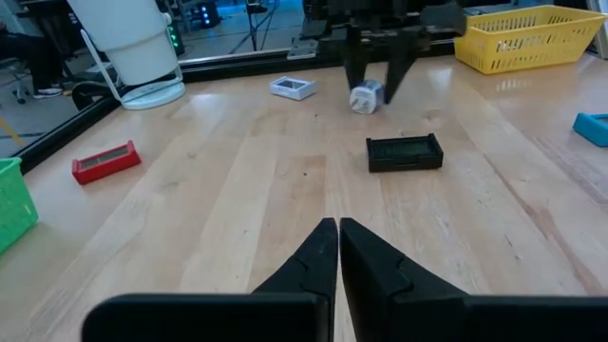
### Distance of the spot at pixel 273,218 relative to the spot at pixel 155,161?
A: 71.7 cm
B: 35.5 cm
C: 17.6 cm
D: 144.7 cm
C

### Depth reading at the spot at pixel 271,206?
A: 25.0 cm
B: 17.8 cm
A

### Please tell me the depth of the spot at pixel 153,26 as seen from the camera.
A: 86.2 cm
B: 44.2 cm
B

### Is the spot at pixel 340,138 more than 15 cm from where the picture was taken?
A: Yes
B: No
A

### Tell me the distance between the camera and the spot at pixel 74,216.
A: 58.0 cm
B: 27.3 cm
B

